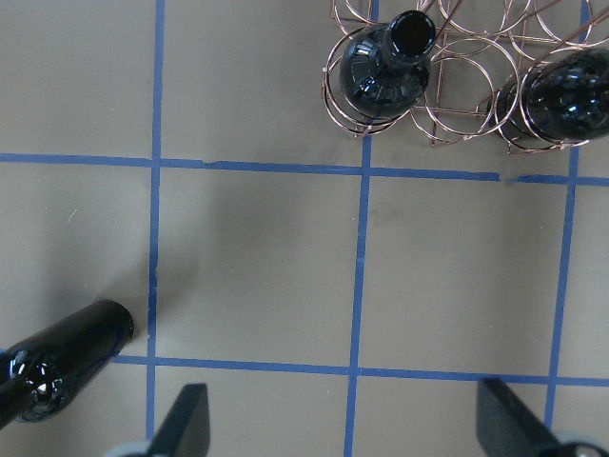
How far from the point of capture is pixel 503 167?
0.51 metres

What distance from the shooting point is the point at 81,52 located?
0.50 m

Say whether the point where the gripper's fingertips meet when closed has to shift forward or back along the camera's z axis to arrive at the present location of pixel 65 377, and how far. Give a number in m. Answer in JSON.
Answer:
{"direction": "forward", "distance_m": 0.218}

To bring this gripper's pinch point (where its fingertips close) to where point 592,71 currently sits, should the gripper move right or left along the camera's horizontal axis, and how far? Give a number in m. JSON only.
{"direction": "right", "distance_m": 0.203}

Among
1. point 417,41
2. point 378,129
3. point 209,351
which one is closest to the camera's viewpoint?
point 417,41

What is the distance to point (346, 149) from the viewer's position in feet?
1.67

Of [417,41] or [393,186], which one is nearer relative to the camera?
[417,41]

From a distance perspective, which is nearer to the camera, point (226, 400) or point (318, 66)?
point (318, 66)

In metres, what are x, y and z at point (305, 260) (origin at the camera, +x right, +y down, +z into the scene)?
(-0.005, 0.041, 0.520)

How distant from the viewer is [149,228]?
20.47 inches

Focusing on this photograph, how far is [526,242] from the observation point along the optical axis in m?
0.51

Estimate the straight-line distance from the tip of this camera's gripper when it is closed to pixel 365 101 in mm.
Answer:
242

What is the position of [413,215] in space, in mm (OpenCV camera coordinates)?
(120, -12, 513)

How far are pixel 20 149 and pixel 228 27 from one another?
28.4cm

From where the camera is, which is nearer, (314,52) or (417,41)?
(417,41)

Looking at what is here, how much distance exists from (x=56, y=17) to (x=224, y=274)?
35.2 cm

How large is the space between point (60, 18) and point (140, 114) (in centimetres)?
14.1

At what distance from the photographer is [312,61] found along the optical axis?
50.0 centimetres

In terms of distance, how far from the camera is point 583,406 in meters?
0.53

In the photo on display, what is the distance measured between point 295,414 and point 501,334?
0.27 meters

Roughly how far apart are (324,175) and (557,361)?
35.5cm

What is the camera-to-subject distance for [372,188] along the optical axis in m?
0.51

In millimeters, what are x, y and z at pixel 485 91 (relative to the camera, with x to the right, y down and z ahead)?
(200, -152, 499)

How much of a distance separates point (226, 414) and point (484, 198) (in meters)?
0.40

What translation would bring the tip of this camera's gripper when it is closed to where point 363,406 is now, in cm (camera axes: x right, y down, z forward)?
(5.4, 15.9, 37.4)

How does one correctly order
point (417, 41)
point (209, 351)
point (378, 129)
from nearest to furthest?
point (417, 41)
point (378, 129)
point (209, 351)

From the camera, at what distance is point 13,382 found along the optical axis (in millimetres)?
348
